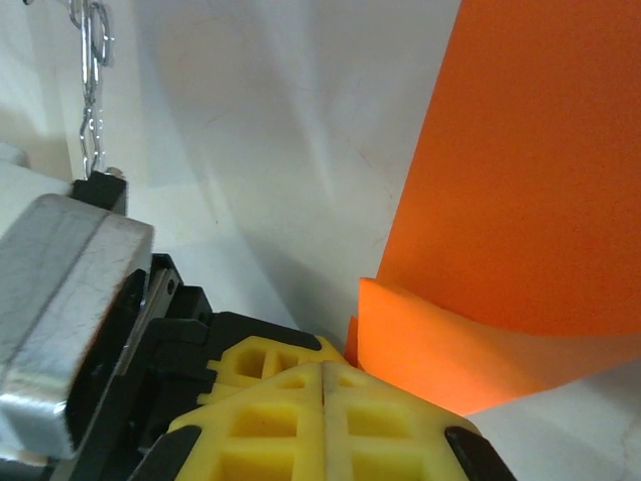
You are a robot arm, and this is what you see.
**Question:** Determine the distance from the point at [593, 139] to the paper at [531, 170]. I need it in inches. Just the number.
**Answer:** 0.5

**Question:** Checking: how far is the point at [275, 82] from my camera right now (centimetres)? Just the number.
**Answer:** 15.8

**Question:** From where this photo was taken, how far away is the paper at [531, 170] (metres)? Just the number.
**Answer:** 0.090

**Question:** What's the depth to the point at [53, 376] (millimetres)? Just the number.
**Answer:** 71

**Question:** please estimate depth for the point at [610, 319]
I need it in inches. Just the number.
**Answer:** 3.3

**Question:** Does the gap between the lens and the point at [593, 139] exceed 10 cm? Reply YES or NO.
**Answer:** NO

